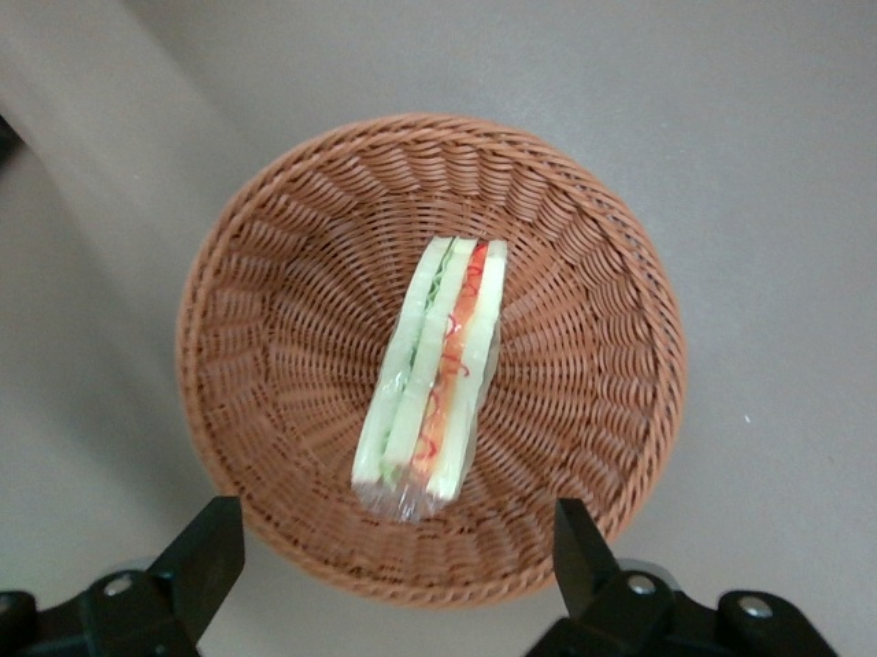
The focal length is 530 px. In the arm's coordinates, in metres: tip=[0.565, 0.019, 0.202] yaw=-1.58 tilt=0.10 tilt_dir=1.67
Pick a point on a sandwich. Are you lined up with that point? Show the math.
Sandwich: pixel (436, 377)
Where the gripper would land: (433, 417)
Error right in the picture ≈ 0.000 m
Error up in the picture ≈ 0.015 m
Picture right, in the arm's axes = (cos(yaw), sin(yaw)) = (cos(-1.58), sin(-1.58)) = (-0.009, -1.000)
Picture up, in the arm's axes = (-sin(yaw), cos(yaw)) = (1.000, -0.009)
Move = error right * picture right + error up * picture up = 0.000 * (-0.009, -1.000) + 0.015 * (1.000, -0.009) = (0.015, 0.000) m
Target = tip + move = (0.565, 0.019) + (0.015, 0.000) = (0.580, 0.019) m
Length of the move = sqrt(0.015^2 + 0.000^2) = 0.015 m
Lined up (within 0.02 m)? 0.015 < 0.02, so yes
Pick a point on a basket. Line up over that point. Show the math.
Basket: pixel (274, 344)
Where the gripper would land: (433, 417)
Error right in the picture ≈ -0.117 m
Error up in the picture ≈ 0.014 m
Picture right, in the arm's axes = (cos(yaw), sin(yaw)) = (cos(-1.58), sin(-1.58)) = (-0.009, -1.000)
Picture up, in the arm's axes = (-sin(yaw), cos(yaw)) = (1.000, -0.009)
Move = error right * picture right + error up * picture up = -0.117 * (-0.009, -1.000) + 0.014 * (1.000, -0.009) = (0.015, 0.117) m
Target = tip + move = (0.565, 0.019) + (0.015, 0.117) = (0.580, 0.136) m
Length of the move = sqrt(0.015^2 + 0.117^2) = 0.118 m
Already lined up (within 0.02 m)? 0.118 >= 0.02, so no
